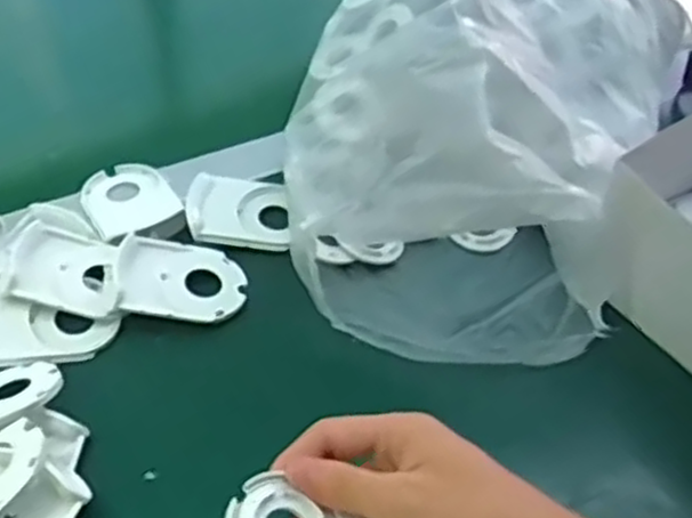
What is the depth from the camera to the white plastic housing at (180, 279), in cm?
51.2
